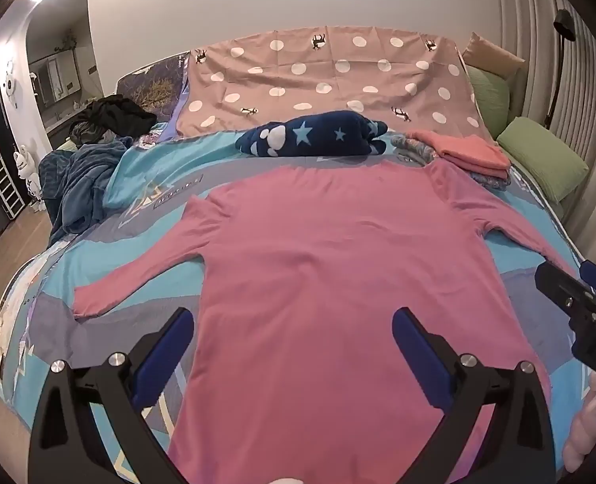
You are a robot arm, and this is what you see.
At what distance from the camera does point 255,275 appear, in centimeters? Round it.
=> Depth: 28 centimeters.
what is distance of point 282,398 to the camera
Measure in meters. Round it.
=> 0.18 meters, roughly.
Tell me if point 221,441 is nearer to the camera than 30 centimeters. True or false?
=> True
